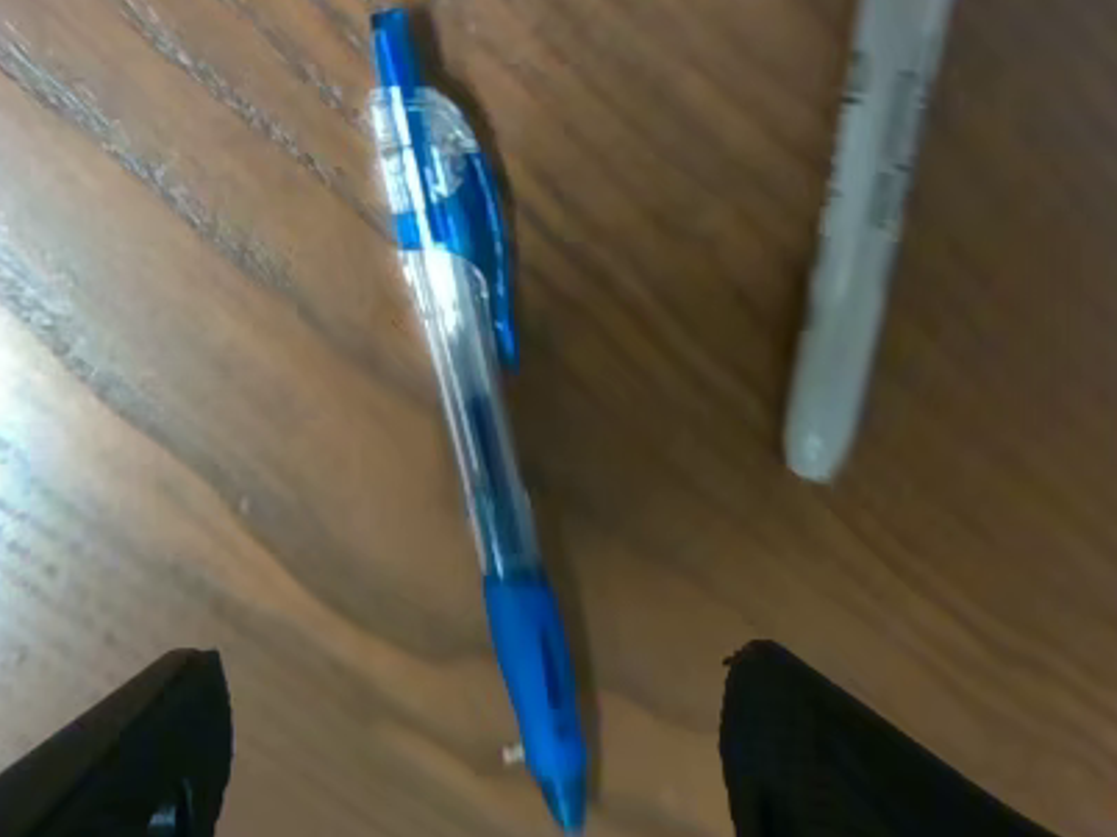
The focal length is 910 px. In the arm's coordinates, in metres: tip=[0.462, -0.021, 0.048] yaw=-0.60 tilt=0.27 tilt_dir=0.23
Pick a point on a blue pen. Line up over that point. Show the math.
Blue pen: pixel (440, 190)
Where the gripper would land: (401, 510)
Offset right in the picture ≈ 0.005 m
Offset up in the picture ≈ 0.053 m
Picture right, in the arm's axes = (cos(yaw), sin(yaw)) = (cos(-0.60), sin(-0.60)) = (0.825, -0.565)
Picture up, in the arm's axes = (-sin(yaw), cos(yaw)) = (0.565, 0.825)
Move = offset right * picture right + offset up * picture up = 0.005 * (0.825, -0.565) + 0.053 * (0.565, 0.825) = (0.034, 0.041) m
Goal = tip + move = (0.462, -0.021) + (0.034, 0.041) = (0.496, 0.020) m
Distance to move = sqrt(0.034^2 + 0.041^2) = 0.053 m
Lined up to begin with (within 0.02 m)? 0.053 >= 0.02, so no
